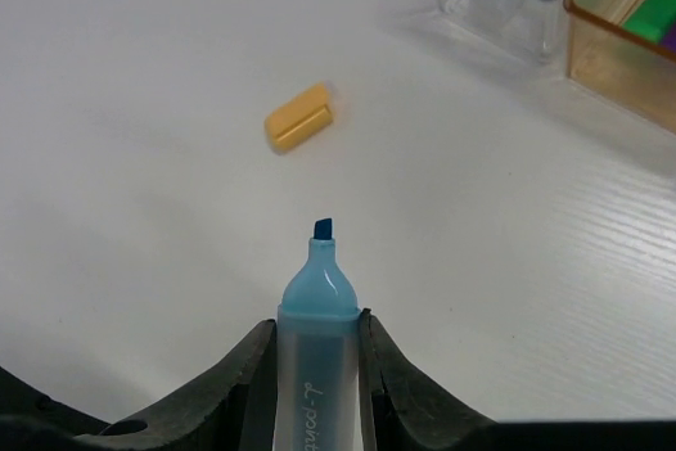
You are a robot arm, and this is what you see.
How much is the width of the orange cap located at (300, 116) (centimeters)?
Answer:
2.4 cm
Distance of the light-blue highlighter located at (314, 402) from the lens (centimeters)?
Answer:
14.0 cm
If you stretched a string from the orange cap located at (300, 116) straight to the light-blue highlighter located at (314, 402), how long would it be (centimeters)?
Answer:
19.9 cm
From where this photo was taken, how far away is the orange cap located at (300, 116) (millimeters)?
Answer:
295 mm
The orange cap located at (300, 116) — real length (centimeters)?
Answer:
4.3 cm
